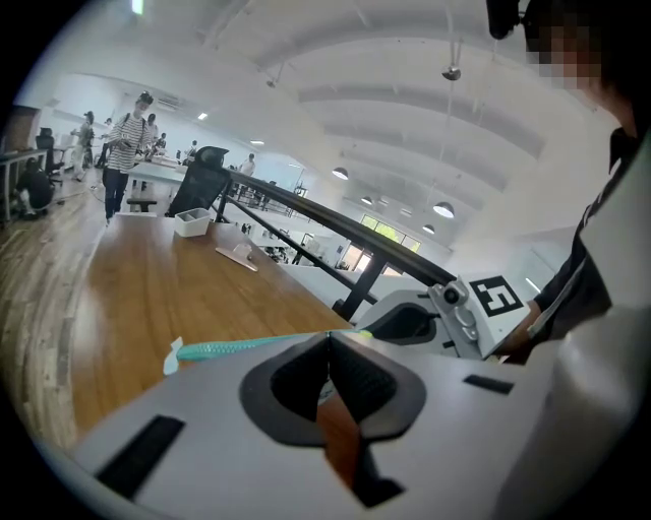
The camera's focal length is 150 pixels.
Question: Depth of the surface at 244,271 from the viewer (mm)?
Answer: 458 mm

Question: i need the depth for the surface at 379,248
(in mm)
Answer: 536 mm

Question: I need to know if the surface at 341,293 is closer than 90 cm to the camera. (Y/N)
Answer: N

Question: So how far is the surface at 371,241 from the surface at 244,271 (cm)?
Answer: 45.3 cm

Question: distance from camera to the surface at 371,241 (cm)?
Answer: 54.8 cm

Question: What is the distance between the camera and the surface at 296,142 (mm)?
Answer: 3961 mm

